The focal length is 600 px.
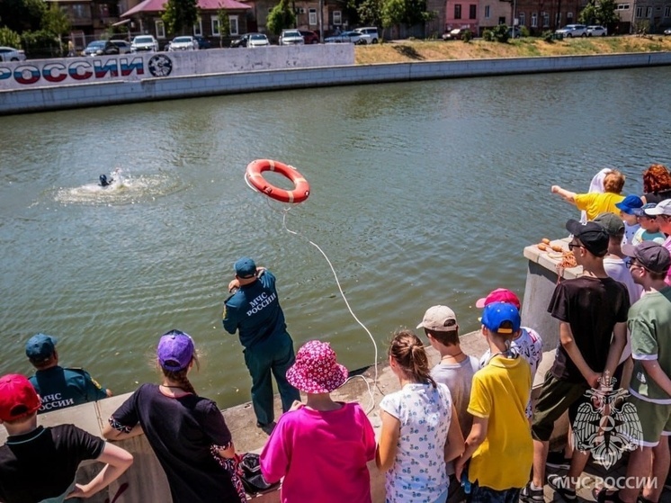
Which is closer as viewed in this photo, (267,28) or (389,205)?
(389,205)

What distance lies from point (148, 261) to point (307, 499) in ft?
29.5

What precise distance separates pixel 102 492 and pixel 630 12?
73.6 meters

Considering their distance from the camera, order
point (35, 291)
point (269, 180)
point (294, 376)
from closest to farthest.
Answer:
1. point (294, 376)
2. point (35, 291)
3. point (269, 180)

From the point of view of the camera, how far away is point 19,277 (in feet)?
35.9

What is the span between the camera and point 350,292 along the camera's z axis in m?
9.77

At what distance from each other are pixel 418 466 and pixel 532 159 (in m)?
16.8

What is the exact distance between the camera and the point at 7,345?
8.67 m

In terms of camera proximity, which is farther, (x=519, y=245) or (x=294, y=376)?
(x=519, y=245)

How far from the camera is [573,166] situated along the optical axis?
1773cm

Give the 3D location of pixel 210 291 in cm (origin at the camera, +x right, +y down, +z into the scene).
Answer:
(-206, 67, 990)

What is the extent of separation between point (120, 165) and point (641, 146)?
57.0ft

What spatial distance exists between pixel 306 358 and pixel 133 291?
7.80 metres

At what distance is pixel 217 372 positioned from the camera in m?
7.77

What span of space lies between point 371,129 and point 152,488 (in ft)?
72.4

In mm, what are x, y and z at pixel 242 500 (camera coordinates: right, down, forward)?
(-520, 1392, 3346)

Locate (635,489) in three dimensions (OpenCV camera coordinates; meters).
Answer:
(2.00, 1.59, 4.00)

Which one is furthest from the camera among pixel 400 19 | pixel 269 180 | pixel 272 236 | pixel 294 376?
pixel 400 19

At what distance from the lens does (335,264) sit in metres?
10.9

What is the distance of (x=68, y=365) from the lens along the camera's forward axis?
322 inches

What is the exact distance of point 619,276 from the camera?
4242 mm

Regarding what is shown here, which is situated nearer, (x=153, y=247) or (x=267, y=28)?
(x=153, y=247)

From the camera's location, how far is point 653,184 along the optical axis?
570 centimetres
